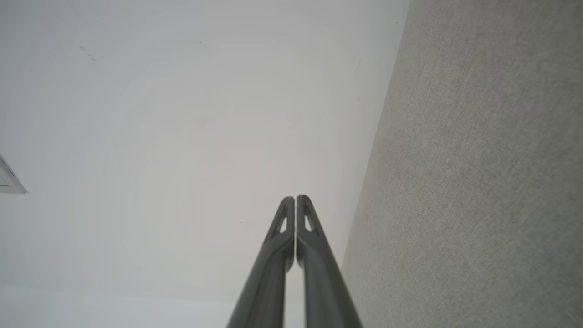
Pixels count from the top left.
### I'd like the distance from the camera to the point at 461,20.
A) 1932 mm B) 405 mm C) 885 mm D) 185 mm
D)

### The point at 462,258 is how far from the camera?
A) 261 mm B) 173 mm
B)

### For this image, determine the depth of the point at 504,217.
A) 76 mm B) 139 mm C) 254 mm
B)

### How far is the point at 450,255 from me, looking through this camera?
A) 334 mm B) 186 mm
B)

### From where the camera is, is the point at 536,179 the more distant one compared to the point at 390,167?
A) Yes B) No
B)

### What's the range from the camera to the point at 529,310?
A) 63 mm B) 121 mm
B)

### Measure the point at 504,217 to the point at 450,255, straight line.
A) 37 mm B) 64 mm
B)

